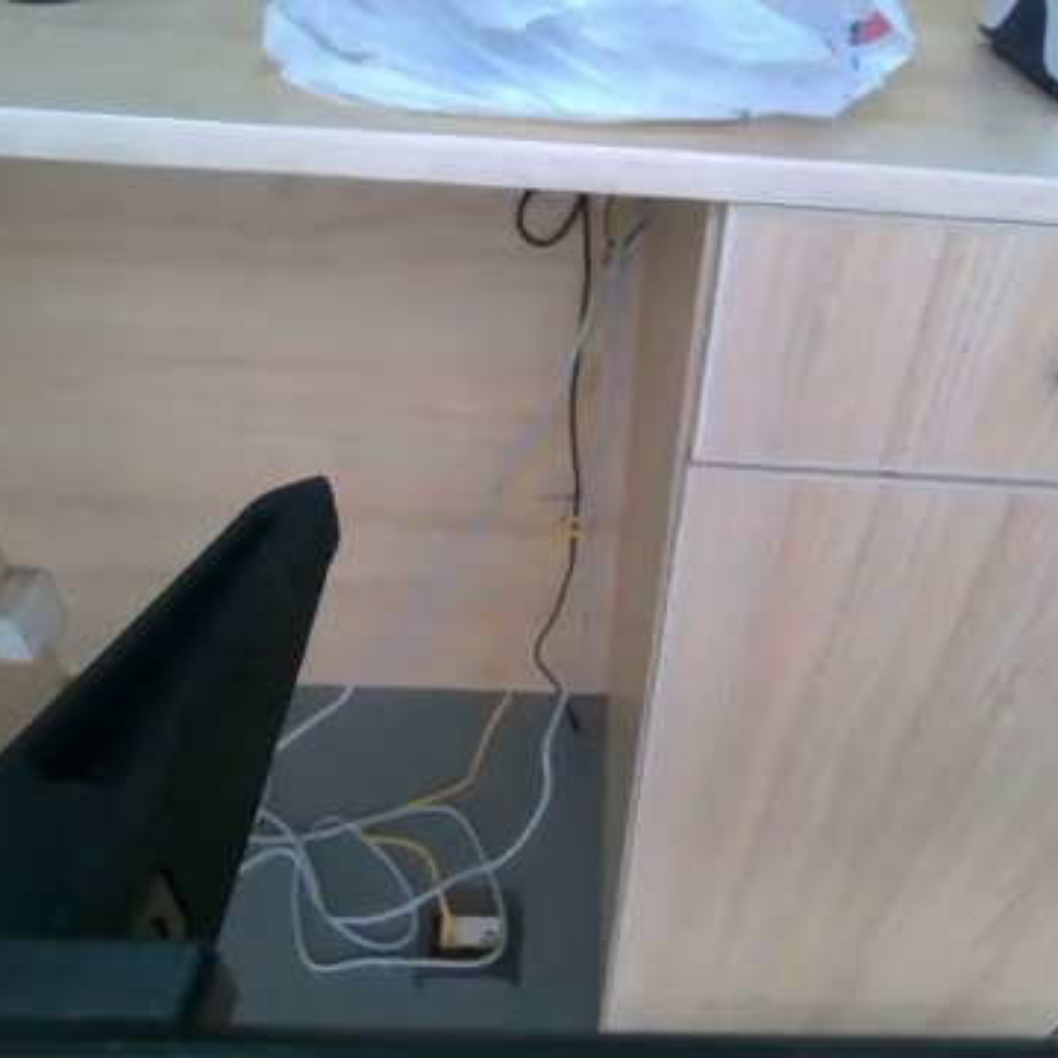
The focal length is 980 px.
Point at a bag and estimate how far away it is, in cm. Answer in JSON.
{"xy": [580, 60], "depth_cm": 33.7}
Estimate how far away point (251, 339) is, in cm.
95.0
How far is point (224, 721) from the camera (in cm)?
9.8
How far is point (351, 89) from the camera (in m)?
0.360
